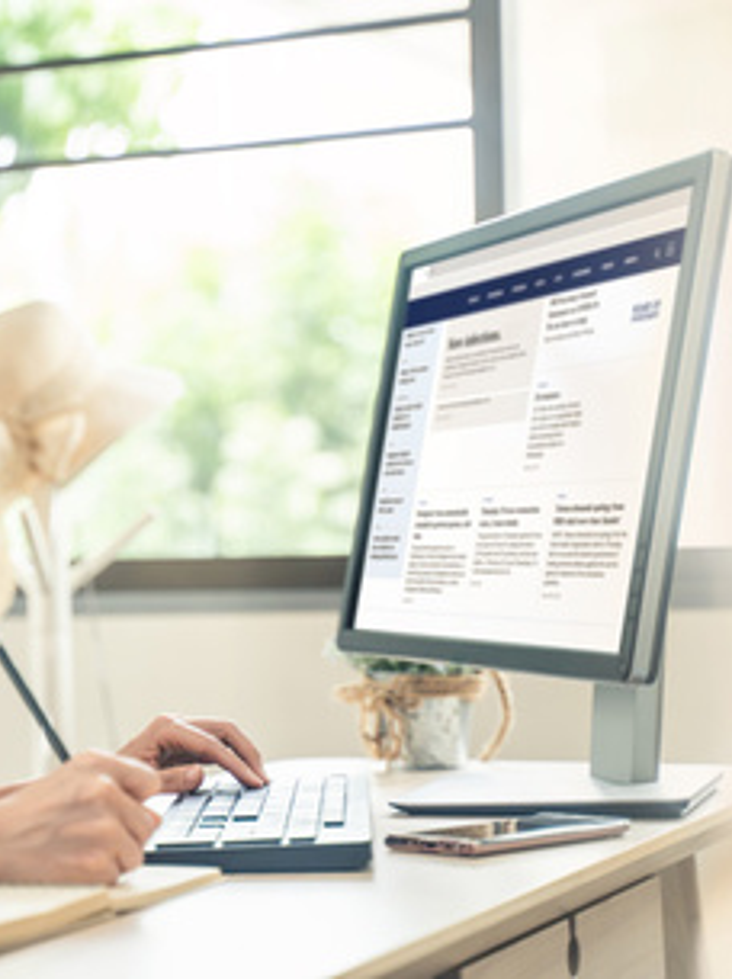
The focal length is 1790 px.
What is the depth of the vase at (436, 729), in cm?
152.3
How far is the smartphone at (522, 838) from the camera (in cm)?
107.7
